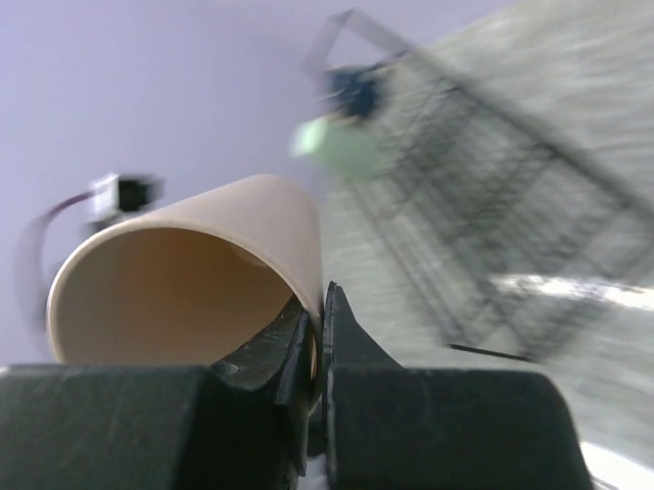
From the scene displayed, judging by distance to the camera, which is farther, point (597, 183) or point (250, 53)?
point (250, 53)

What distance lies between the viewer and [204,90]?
32.92 inches

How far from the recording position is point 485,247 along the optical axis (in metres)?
0.56

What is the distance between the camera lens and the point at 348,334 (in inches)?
3.73

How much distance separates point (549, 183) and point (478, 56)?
10.68 inches

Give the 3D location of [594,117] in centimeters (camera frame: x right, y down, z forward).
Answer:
(31.0, -15.0, 47.4)

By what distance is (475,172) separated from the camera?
59.9cm

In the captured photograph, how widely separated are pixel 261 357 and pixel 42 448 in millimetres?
51

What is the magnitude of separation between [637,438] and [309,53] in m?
0.90

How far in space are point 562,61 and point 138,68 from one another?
2.384 ft

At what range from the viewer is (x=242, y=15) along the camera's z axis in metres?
0.84

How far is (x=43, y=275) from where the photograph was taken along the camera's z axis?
27.34 inches

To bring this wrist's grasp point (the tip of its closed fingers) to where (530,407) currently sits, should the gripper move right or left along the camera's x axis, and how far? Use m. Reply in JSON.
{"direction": "right", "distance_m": 0.021}

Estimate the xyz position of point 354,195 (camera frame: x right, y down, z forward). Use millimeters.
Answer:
(41, -100, 844)

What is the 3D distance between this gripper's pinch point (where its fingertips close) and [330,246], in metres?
0.73

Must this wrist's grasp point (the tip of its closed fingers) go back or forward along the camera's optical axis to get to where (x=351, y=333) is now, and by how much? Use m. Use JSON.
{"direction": "back", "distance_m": 0.054}

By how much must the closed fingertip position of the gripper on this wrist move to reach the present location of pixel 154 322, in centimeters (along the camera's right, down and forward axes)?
(-6.8, 1.4, 1.3)

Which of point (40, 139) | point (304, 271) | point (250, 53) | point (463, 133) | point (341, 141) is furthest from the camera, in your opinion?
point (250, 53)

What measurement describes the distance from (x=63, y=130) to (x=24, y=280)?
0.27m

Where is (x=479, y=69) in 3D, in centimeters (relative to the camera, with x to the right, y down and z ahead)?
(23.3, -27.7, 63.8)

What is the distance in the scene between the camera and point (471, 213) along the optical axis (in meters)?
0.59

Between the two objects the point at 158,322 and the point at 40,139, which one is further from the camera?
the point at 40,139

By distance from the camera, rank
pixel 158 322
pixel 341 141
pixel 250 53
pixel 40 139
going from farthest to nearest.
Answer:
pixel 250 53 > pixel 40 139 > pixel 341 141 > pixel 158 322

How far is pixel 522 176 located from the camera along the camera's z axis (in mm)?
534

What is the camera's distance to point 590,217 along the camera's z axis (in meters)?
0.45

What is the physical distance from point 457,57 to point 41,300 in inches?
32.98
